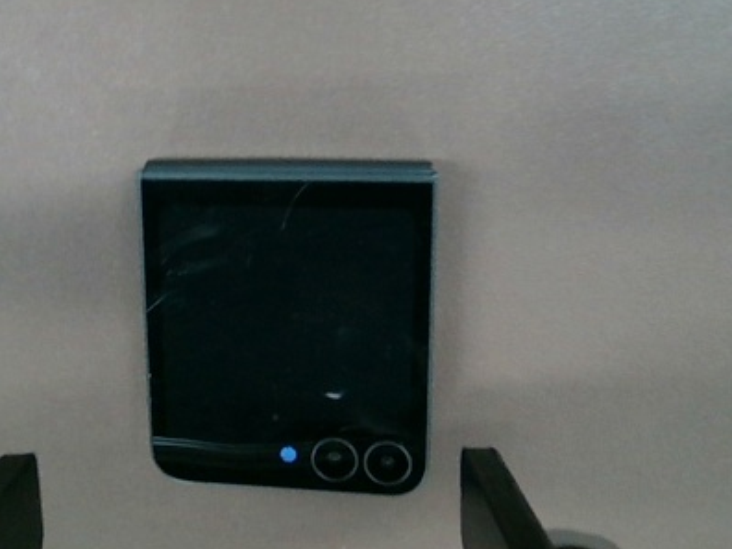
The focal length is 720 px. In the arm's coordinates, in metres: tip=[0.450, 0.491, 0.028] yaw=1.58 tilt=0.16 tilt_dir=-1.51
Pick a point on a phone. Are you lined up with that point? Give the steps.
Phone: at (289, 328)
Going straight down, the gripper lands at: (263, 436)
Error right in the image ≈ 0.006 m
Error up in the image ≈ 0.028 m
Image right, in the arm's axes = (cos(yaw), sin(yaw)) = (cos(1.58), sin(1.58)) = (-0.009, 1.000)
Image up, in the arm's axes = (-sin(yaw), cos(yaw)) = (-1.000, -0.009)
Move = error right * image right + error up * image up = 0.006 * (-0.009, 1.000) + 0.028 * (-1.000, -0.009) = (-0.028, 0.006) m
New position = tip + move = (0.450, 0.491) + (-0.028, 0.006) = (0.422, 0.497) m
Length of the move = sqrt((-0.028)^2 + 0.006^2) = 0.029 m
Lined up (within 0.02 m)? 0.029 >= 0.02, so no
